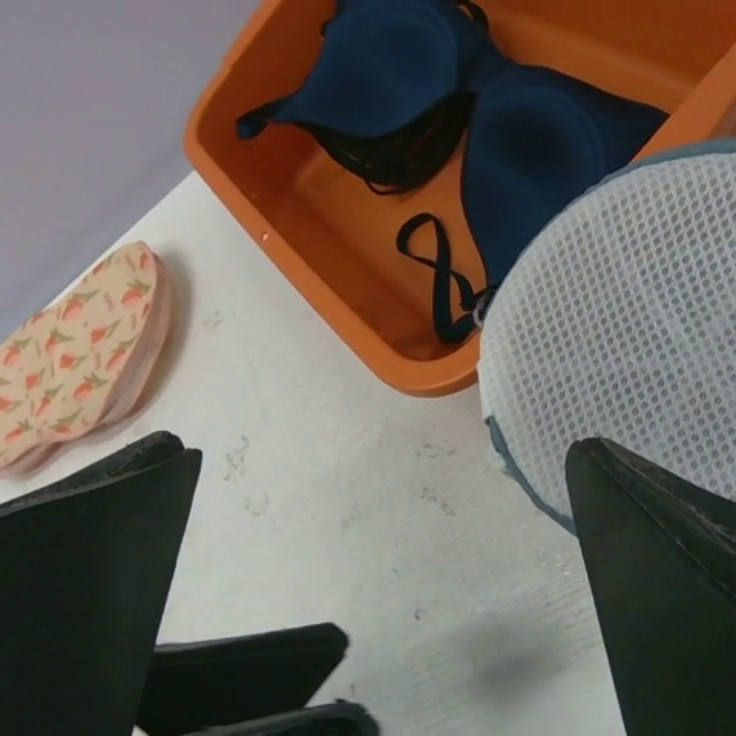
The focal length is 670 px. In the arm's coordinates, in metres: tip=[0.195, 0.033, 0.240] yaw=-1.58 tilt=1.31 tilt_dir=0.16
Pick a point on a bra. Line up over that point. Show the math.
Bra: pixel (411, 83)
Going straight down, the gripper lands at: (547, 517)
Gap right in the image ≈ -0.098 m
Gap up in the image ≈ 0.320 m
Image right, in the arm's axes = (cos(yaw), sin(yaw)) = (cos(-1.58), sin(-1.58)) = (-0.009, -1.000)
Image up, in the arm's axes = (-sin(yaw), cos(yaw)) = (1.000, -0.009)
Move = gap right × image right + gap up × image up = -0.098 × (-0.009, -1.000) + 0.320 × (1.000, -0.009) = (0.321, 0.095) m
Target = tip + move = (0.195, 0.033) + (0.321, 0.095) = (0.516, 0.128) m
Distance to move = √(0.321² + 0.095²) = 0.335 m
Lined up before moving (within 0.02 m)? 0.335 ≥ 0.02, so no
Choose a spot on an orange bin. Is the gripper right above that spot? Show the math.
Orange bin: pixel (678, 54)
Going straight down, the gripper lands at: (547, 517)
Gap right in the image ≈ 0.069 m
Gap up in the image ≈ 0.271 m
Image right, in the arm's axes = (cos(yaw), sin(yaw)) = (cos(-1.58), sin(-1.58)) = (-0.009, -1.000)
Image up, in the arm's axes = (-sin(yaw), cos(yaw)) = (1.000, -0.009)
Move = gap right × image right + gap up × image up = 0.069 × (-0.009, -1.000) + 0.271 × (1.000, -0.009) = (0.270, -0.071) m
Target = tip + move = (0.195, 0.033) + (0.270, -0.071) = (0.465, -0.038) m
Distance to move = √(0.270² + (-0.071)²) = 0.279 m
Lined up (within 0.02 m)? 0.279 ≥ 0.02, so no
